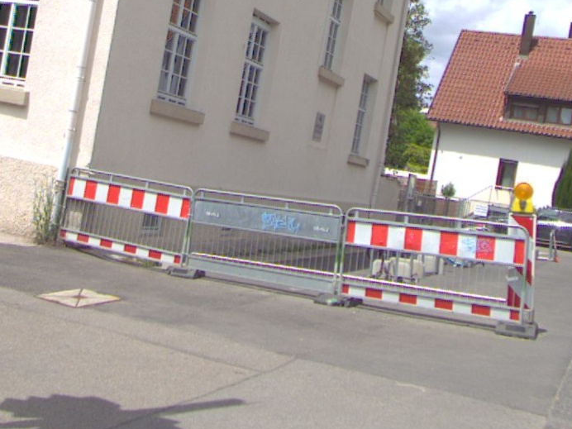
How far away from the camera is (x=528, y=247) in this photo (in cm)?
941

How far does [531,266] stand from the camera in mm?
9547

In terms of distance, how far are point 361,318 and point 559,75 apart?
35254mm

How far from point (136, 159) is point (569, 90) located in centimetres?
3173

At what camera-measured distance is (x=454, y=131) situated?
40995 mm

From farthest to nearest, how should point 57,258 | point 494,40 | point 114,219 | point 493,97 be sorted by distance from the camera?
point 494,40 > point 493,97 > point 114,219 > point 57,258

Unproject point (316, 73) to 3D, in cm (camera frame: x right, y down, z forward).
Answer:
(67, -315, 1895)

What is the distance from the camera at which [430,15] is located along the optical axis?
30607 millimetres

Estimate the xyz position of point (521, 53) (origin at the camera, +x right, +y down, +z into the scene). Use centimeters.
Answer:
(1190, -802, 4303)

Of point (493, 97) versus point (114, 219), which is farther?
point (493, 97)

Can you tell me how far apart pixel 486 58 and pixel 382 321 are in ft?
120

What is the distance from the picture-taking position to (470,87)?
4209cm

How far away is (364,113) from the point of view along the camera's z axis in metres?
23.5

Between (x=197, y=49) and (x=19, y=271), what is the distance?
21.4 ft

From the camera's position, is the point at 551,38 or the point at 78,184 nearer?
the point at 78,184

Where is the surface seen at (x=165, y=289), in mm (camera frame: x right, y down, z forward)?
(-1368, 805, 9124)

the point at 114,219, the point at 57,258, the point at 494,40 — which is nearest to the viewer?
the point at 57,258

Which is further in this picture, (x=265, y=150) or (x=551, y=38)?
(x=551, y=38)

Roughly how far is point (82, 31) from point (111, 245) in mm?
3100

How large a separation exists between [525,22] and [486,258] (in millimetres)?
36199

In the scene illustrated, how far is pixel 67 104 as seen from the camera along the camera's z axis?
11751 millimetres

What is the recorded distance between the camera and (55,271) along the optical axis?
30.5ft

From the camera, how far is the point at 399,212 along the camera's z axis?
28133 mm
